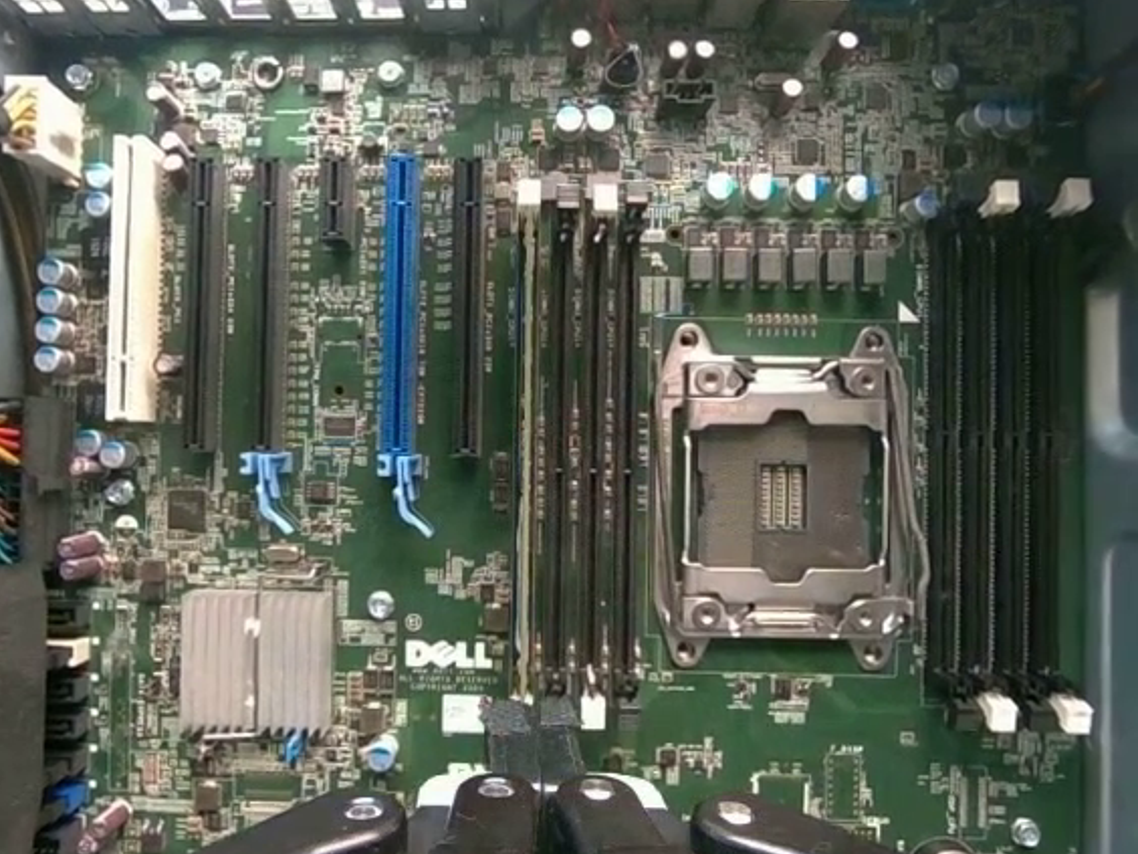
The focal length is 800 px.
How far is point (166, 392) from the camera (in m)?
0.252
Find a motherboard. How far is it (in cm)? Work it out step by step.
Pixel: (543, 364)
Edges: (75, 444), (1072, 448)
Size in the image = sqrt((1072 - 75)^2 + (448 - 444)^2) = 997 px
True size: about 30.7 cm
Depth = focal length * true size / size in the image = 800 * 30.7 / 997 = 24.6 cm
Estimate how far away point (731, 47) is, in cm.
24.9
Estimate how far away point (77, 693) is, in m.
0.245
